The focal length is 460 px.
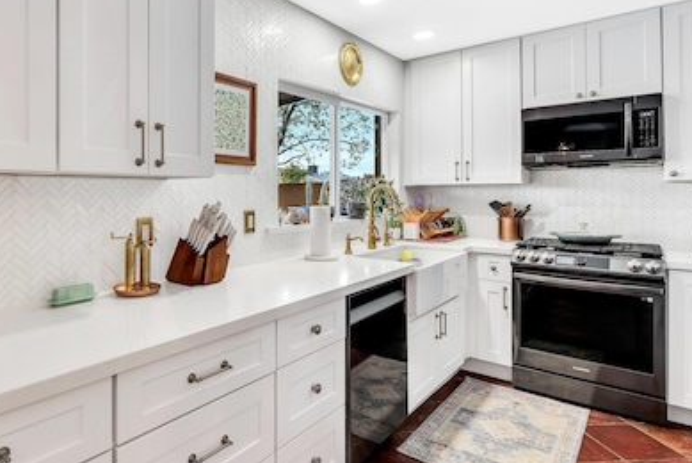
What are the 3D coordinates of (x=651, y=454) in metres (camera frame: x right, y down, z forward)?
(1.52, 1.12, 2.76)

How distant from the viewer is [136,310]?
1.53 metres

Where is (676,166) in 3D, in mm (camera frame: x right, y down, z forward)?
(2049, -440, 3266)

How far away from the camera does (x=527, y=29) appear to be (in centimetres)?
348

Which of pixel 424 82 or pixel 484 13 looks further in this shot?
pixel 424 82

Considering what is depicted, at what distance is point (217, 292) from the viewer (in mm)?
1847

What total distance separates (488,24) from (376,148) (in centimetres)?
128

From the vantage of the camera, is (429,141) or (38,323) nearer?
(38,323)

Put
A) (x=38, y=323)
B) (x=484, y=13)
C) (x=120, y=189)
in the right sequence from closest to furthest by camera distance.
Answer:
(x=38, y=323)
(x=120, y=189)
(x=484, y=13)

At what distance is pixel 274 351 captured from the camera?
65.5 inches

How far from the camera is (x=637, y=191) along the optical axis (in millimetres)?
3642

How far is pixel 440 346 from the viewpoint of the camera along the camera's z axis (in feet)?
10.4

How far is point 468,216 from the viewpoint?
168 inches

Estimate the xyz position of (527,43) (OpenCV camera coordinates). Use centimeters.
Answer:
(133, -144, 361)

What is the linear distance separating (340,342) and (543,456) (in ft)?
4.31

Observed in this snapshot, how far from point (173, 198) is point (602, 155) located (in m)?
2.86

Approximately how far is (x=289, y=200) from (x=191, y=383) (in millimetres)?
1746

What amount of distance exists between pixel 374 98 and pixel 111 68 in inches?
102

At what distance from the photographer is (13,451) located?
915mm

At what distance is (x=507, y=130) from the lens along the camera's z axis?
3750 millimetres

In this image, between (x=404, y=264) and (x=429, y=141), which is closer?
(x=404, y=264)

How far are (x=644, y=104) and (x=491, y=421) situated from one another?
2243 mm

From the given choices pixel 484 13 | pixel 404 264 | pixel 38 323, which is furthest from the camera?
pixel 484 13
